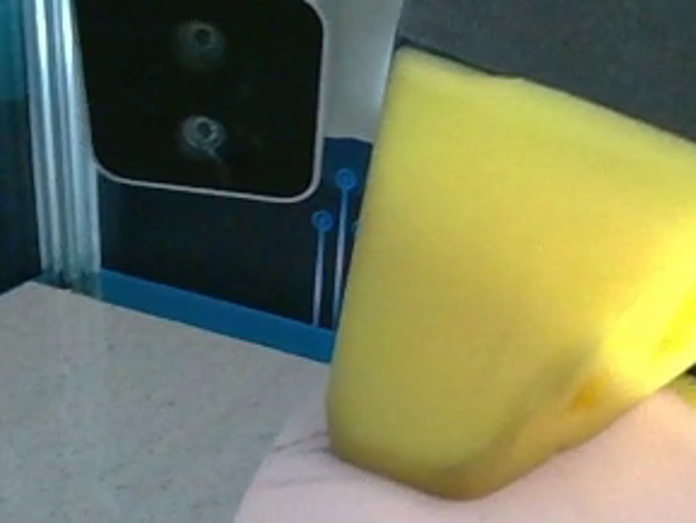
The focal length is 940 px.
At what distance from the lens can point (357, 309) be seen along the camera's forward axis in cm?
8.0

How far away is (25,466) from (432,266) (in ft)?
1.86

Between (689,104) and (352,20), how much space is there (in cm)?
9.2

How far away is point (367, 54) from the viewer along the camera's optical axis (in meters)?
0.17

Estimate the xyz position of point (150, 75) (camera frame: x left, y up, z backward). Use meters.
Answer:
(0.033, 0.031, -0.162)

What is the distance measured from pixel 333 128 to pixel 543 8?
0.276ft

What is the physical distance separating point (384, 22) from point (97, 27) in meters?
0.05

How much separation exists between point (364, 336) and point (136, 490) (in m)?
0.53

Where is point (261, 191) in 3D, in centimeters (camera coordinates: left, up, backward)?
(1.6, 1.3, -17.4)

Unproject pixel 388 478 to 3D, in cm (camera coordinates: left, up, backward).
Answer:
(-0.4, -1.8, -7.8)

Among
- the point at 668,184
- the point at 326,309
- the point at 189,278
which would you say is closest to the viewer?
the point at 668,184

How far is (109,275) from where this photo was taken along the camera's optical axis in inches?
35.48

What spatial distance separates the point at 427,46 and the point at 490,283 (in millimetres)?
23

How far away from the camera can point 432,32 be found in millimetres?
87

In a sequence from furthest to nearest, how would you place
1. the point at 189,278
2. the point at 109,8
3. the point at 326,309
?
the point at 189,278 → the point at 326,309 → the point at 109,8

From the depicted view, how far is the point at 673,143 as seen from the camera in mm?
76

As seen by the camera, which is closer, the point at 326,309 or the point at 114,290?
the point at 326,309

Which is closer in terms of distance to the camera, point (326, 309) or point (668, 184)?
point (668, 184)

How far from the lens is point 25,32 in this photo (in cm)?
81.2

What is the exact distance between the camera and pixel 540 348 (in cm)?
7.4

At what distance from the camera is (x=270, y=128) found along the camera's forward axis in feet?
0.55

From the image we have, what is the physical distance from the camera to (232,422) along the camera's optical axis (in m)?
0.65

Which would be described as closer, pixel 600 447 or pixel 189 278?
pixel 600 447
